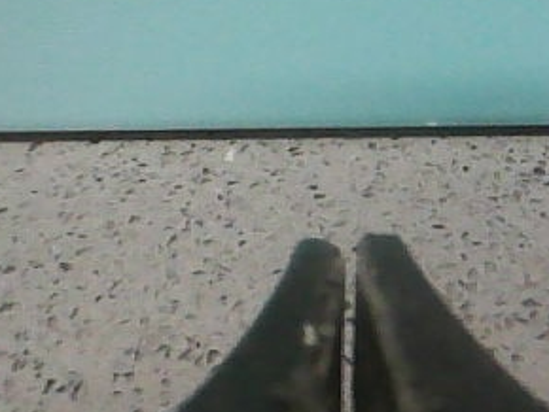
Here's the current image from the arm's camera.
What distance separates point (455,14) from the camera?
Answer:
18.5 cm from the camera.
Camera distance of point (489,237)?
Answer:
I'd say 19.1 cm.
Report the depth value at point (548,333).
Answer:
17.3 cm.
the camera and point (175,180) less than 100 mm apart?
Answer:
No.
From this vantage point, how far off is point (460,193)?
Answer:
20.1 cm.
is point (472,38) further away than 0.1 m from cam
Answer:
Yes.
